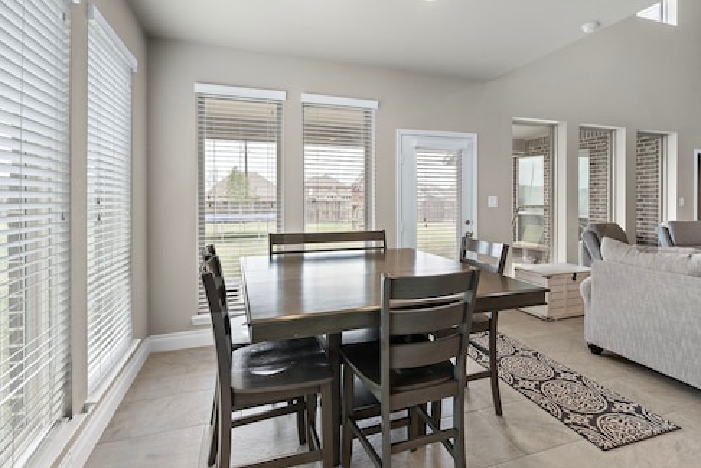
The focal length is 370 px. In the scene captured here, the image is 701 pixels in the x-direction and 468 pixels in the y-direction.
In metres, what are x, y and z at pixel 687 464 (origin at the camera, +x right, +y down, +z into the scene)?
(1.63, 1.10, 1.86)

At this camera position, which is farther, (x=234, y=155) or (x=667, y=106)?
(x=667, y=106)

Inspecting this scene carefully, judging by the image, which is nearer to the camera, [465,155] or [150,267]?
[150,267]

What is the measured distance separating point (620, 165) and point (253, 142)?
16.1 feet

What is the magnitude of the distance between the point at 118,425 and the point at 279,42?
9.76ft

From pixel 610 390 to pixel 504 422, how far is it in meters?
0.91

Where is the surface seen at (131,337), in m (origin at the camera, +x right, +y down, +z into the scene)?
(-1.64, 0.76, 2.91)

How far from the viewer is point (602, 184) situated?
514cm

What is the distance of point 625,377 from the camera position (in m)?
2.74

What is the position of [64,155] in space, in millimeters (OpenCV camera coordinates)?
(-1325, -372, 1731)

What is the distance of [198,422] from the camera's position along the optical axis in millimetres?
2288

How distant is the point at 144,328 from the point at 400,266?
2.30 meters

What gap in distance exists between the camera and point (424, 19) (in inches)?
106

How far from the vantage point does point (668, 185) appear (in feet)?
17.5

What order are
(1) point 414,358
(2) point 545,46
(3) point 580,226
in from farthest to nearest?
1. (3) point 580,226
2. (2) point 545,46
3. (1) point 414,358

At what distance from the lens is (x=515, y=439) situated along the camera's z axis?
2.07 m

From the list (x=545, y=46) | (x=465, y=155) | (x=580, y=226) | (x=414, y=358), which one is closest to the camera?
(x=414, y=358)

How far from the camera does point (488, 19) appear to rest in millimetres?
2669

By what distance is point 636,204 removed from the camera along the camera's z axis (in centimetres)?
533

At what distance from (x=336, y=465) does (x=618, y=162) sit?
17.6 ft

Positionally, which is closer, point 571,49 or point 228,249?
point 228,249

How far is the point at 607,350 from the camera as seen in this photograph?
3.00 meters

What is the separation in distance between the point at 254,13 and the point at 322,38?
62cm
